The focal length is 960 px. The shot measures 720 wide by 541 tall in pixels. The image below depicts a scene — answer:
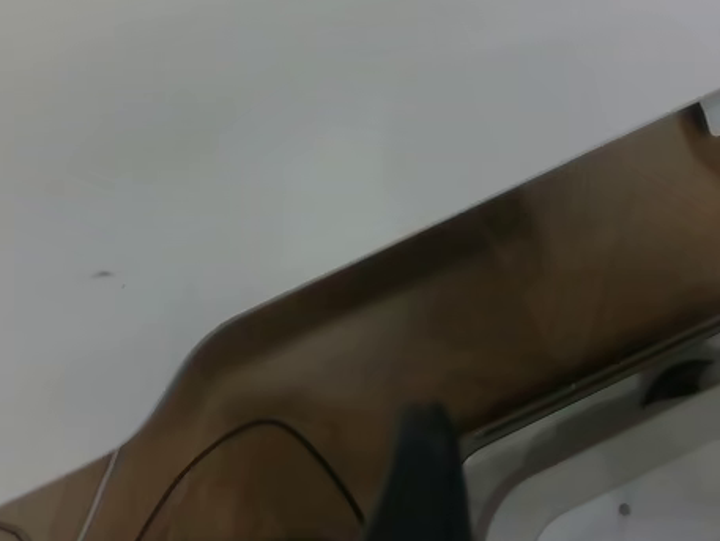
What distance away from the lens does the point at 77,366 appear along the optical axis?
326mm

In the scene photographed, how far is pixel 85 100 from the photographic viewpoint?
1.122 ft

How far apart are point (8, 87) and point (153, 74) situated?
0.051 meters

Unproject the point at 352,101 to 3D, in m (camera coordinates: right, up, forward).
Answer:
(-0.003, 0.062, 0.352)

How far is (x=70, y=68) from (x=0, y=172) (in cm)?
4.5

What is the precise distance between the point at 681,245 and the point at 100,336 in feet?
0.804

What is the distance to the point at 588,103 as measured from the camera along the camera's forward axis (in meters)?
0.361

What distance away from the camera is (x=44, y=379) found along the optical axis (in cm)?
32.5

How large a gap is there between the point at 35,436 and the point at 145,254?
0.071 m

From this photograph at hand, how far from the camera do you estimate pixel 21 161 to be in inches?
13.23

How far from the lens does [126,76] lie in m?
0.345

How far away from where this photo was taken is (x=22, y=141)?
13.28 inches

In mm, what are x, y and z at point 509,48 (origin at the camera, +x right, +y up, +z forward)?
(56, 83, 361)

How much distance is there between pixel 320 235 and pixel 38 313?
101 millimetres

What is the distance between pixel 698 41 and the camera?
1.212ft

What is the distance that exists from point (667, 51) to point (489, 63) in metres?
0.068

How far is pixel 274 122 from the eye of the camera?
1.141ft

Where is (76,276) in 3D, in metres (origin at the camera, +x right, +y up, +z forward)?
(-0.098, -0.002, 0.331)
